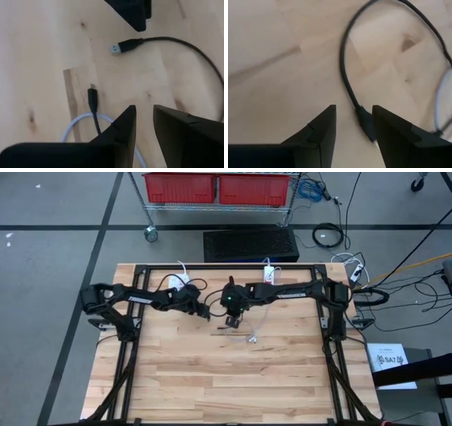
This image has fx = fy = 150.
[request] Is the small black plug at pixel column 93, row 97 leftward or rightward of the gripper?
A: left
B: right
[reply] A
[request] Report the distance the small black plug at pixel column 93, row 97 lies ahead of the fingertips along the gripper's heading.
A: 0.023 m
B: 0.042 m
C: 0.135 m
D: 0.075 m
[reply] D
